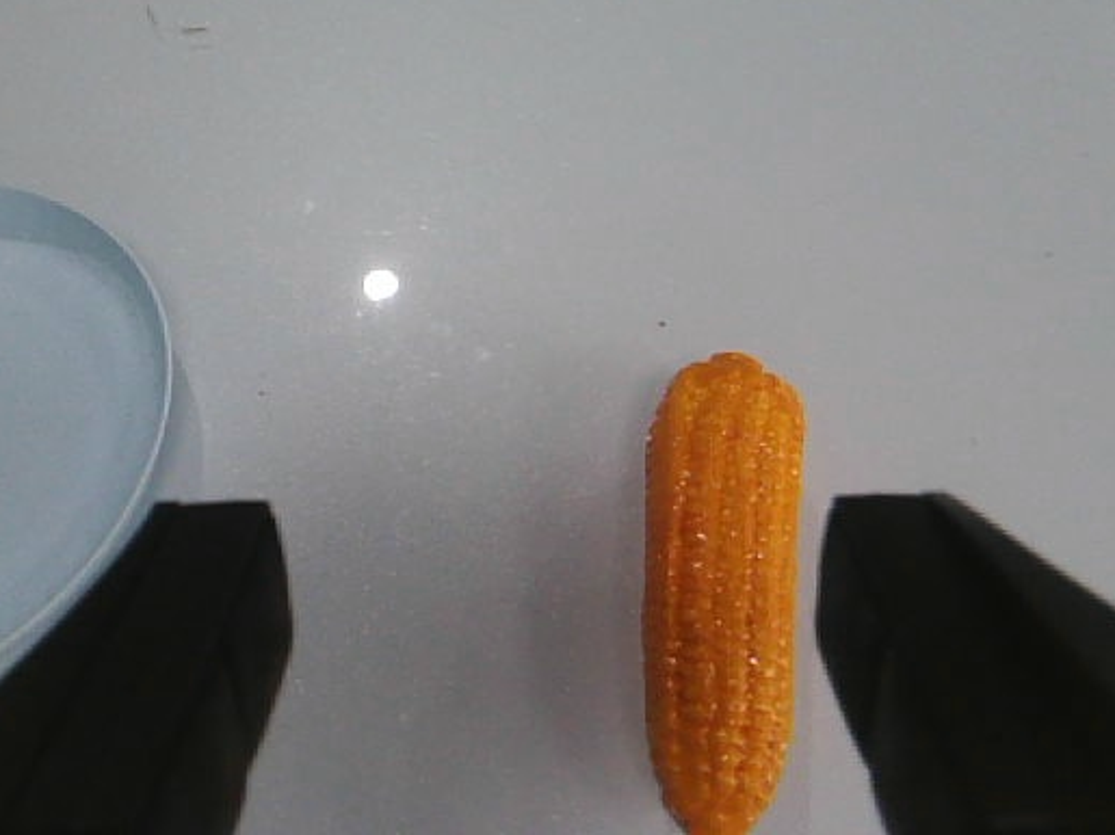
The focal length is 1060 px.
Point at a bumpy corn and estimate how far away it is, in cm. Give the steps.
Pixel: (724, 451)
Opposite edges: (646, 590), (793, 597)
Size in the image = sqrt((793 - 646)^2 + (597 - 590)^2) = 147 px
Real size ≈ 3.9 cm
Distance from the camera = focal length * real size / size in the image = 1060 * 3.9 / 147 = 28.1 cm
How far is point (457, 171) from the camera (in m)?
0.416
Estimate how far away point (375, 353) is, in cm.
37.5
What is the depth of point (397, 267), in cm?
39.3
